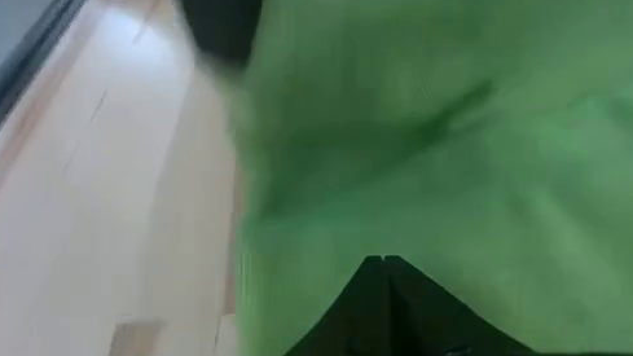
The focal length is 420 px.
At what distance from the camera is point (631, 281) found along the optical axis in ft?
0.359

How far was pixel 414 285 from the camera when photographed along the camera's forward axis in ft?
0.275

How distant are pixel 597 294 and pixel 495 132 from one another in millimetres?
67

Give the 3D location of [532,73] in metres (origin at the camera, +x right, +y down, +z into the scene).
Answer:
(0.080, -0.039, 0.153)

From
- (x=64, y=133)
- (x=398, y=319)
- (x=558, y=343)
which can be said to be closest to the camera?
(x=398, y=319)

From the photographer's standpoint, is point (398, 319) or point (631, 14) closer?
point (398, 319)

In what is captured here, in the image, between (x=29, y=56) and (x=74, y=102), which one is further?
(x=29, y=56)

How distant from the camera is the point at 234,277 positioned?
0.139m

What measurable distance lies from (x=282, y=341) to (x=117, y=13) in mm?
256

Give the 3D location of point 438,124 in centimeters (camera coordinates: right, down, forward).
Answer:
(4.5, -2.0, 15.5)

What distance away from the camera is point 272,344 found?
11.9 cm

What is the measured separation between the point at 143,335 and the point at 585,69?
180 mm

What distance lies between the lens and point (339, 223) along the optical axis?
0.454 feet

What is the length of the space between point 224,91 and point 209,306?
0.111m

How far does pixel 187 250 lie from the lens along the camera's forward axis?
15.0cm

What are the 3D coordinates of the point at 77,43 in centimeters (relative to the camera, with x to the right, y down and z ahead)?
(-14.6, -8.2, 26.8)

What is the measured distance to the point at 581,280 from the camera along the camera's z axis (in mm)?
111

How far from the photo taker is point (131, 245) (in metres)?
0.156

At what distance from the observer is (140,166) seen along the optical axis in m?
0.184

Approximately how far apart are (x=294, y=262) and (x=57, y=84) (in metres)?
0.190

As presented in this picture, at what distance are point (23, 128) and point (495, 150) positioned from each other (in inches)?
8.75

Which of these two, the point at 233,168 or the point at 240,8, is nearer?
the point at 240,8

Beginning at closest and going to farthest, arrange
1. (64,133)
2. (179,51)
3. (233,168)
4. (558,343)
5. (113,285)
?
(558,343) < (113,285) < (233,168) < (64,133) < (179,51)
